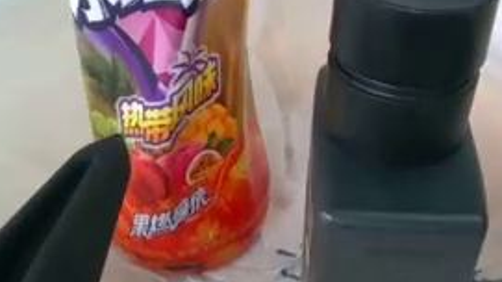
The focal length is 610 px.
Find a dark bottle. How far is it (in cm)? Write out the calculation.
Pixel: (393, 197)
Opposite edges: (307, 185), (483, 196)
Size in the image = √((483 - 307)² + (196 - 185)²) = 176 px
Real size ≈ 3.3 cm
Depth = focal length · real size / size in the image = 610 · 3.3 / 176 = 11.4 cm
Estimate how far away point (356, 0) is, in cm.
10.2
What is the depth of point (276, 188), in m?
0.250
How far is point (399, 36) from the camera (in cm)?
10.1
